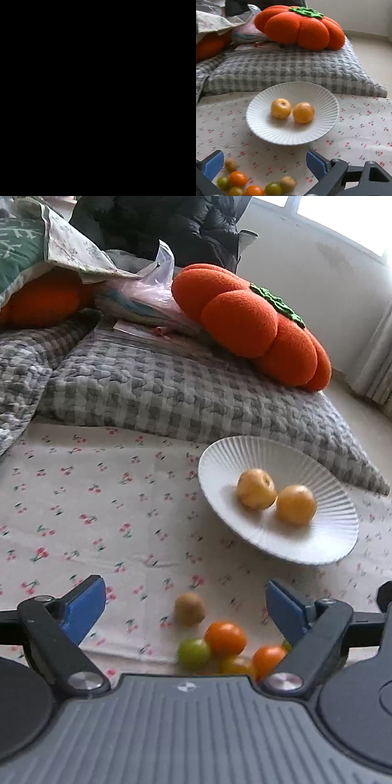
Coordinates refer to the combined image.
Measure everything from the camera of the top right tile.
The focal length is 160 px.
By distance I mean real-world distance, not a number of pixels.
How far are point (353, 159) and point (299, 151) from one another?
11.7cm

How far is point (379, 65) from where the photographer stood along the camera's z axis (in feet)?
4.704

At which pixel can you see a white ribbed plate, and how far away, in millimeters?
(287, 134), 327 millimeters

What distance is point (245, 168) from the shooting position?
28.9 centimetres

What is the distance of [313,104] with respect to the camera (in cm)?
40.3

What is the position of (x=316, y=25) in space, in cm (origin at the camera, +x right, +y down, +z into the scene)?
(8.8, -25.4, 51.0)

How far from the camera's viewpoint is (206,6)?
0.867m

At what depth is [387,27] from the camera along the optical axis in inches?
76.02

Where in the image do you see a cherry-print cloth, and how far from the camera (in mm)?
[373, 128], 359 mm

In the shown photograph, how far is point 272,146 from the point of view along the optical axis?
13.09 inches

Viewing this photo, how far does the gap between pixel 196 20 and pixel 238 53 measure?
0.262 metres

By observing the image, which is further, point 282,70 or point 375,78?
point 375,78

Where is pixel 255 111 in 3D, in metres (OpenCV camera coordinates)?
(-0.093, 0.033, 0.374)

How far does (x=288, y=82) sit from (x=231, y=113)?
0.608 ft

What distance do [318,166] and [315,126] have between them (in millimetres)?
237

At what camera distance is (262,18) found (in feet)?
1.813

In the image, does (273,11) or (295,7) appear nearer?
(273,11)

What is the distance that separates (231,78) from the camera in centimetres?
48.8
